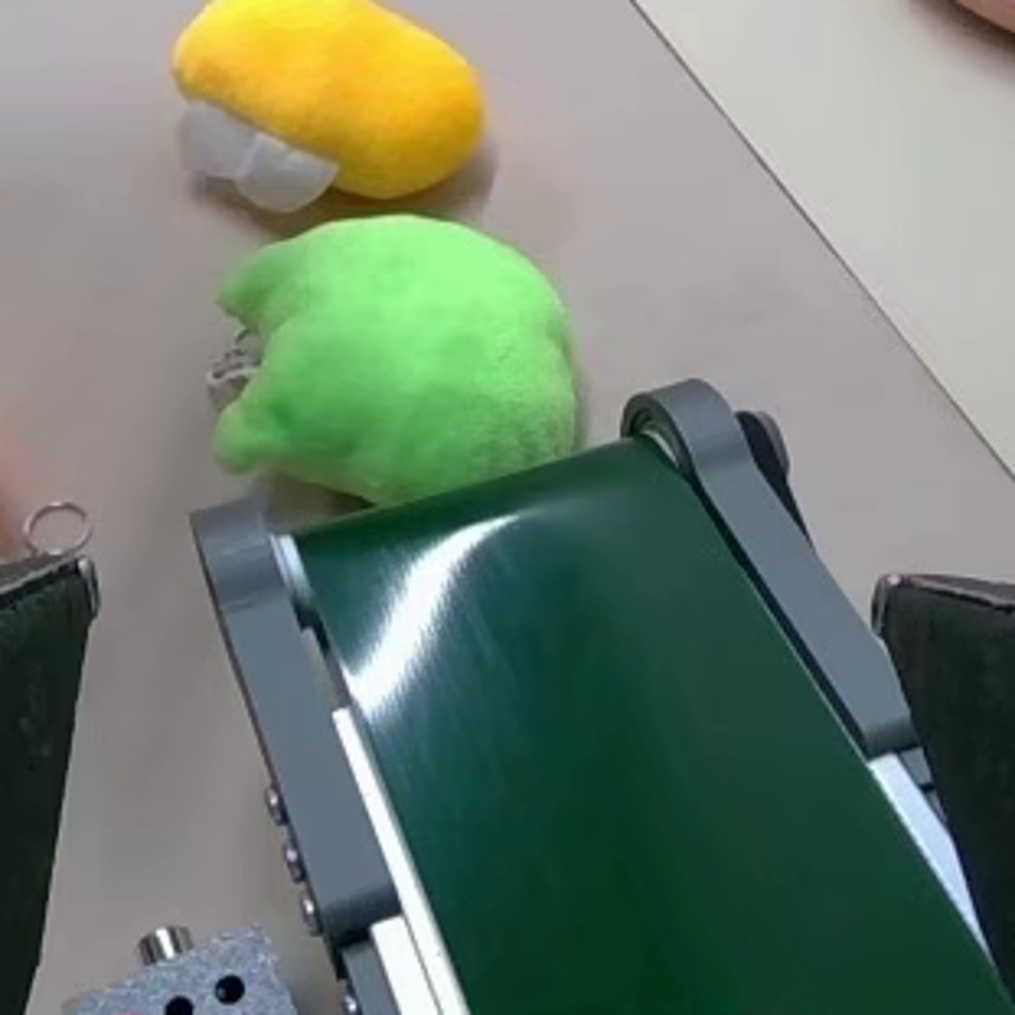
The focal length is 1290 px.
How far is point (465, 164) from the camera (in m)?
0.42
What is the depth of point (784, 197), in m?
0.42
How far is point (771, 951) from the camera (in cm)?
21.2
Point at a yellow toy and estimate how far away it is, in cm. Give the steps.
Pixel: (327, 89)
Opposite edges: (194, 105), (476, 72)
Span in the image = √((476 − 194)² + (105 − 72)²) = 284 px
Real span ≈ 8.9 cm
Distance = focal length × real span ÷ span in the image = 1290 × 8.9 ÷ 284 = 40.4 cm
